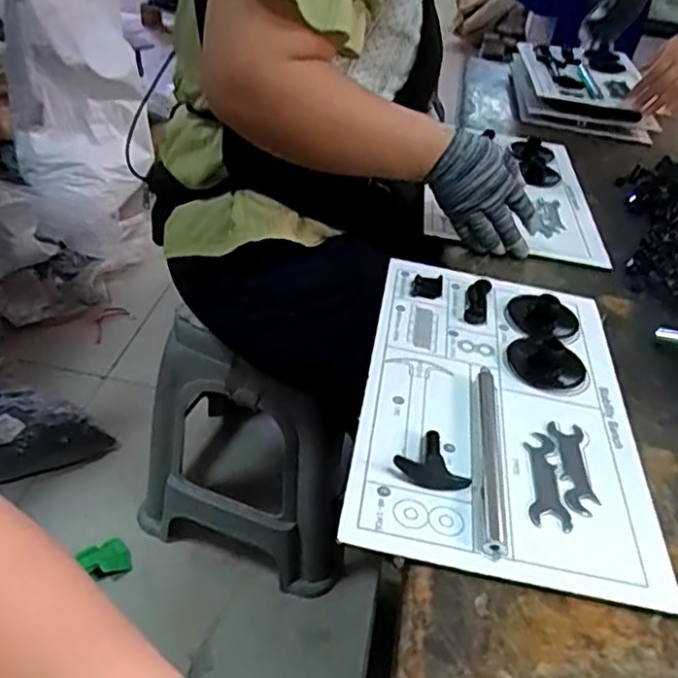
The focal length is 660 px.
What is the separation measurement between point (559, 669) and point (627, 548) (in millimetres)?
110

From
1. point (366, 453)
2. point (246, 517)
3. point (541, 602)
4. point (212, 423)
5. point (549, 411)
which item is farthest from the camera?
point (212, 423)

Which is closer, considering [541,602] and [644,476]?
[541,602]

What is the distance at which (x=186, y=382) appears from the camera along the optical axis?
1051 millimetres

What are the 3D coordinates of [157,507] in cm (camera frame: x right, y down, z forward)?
(-36.0, 33.4, 131.0)

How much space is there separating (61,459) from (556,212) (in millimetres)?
1056

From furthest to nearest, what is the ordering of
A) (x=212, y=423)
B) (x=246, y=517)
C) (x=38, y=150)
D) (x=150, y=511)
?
(x=38, y=150) → (x=212, y=423) → (x=150, y=511) → (x=246, y=517)

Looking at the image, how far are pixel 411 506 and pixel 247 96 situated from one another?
0.457 meters

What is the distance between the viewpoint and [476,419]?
0.544m

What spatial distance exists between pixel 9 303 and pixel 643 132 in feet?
4.841

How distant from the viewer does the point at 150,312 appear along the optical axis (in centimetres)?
190.5

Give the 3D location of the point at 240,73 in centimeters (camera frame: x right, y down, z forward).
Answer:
(-9.7, -26.1, 64.7)

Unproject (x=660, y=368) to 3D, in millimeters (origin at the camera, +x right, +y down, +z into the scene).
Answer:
(320, 30, 659)

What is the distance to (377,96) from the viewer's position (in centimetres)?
77.2

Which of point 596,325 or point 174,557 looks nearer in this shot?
point 596,325

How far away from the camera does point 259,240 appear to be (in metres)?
0.791

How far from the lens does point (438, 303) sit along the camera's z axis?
67.3cm

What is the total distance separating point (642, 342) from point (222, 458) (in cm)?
100.5

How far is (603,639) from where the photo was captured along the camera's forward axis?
1.330ft

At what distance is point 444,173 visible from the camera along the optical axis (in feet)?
2.466

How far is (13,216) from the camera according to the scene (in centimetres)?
146.5

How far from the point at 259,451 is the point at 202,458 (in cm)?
21.8

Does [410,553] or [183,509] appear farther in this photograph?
[183,509]
